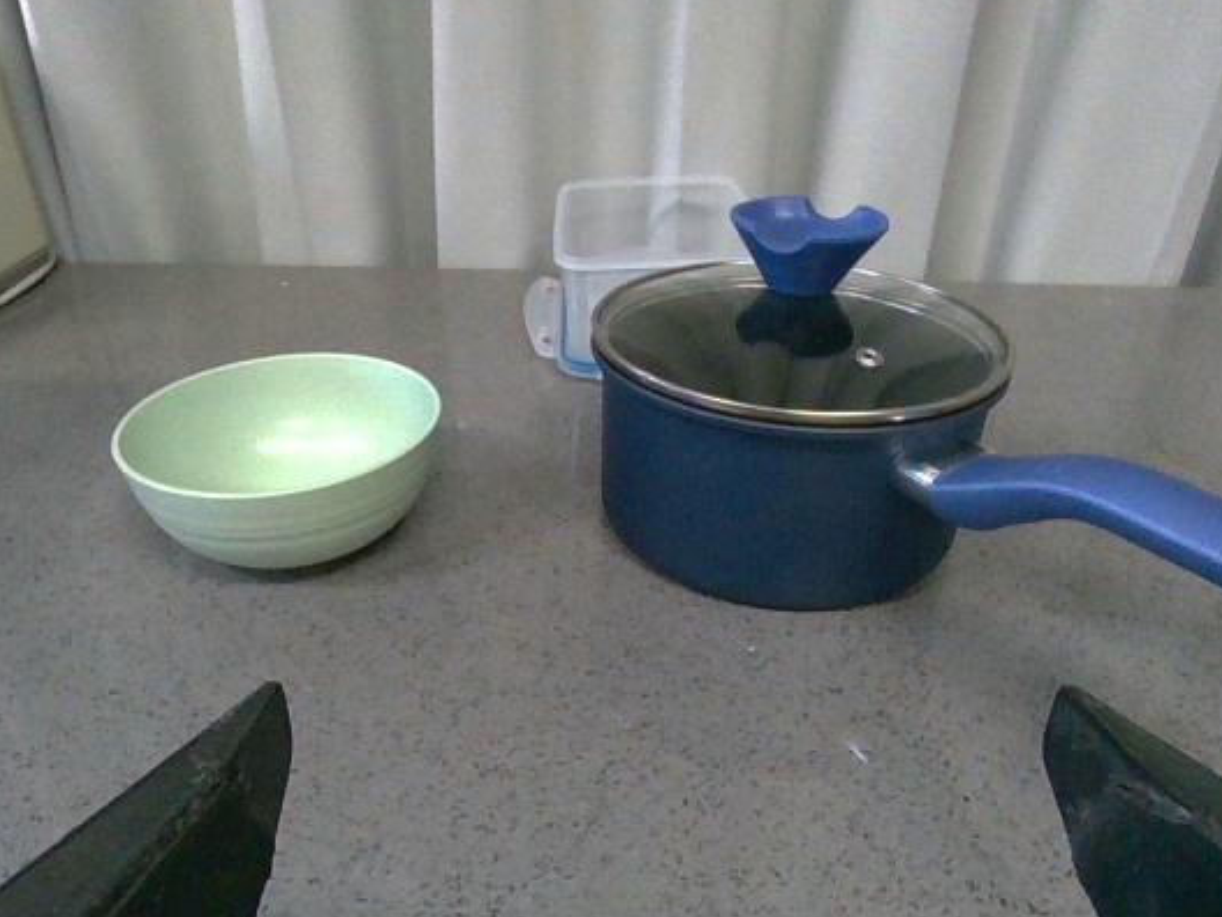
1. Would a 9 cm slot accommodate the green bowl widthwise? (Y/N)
N
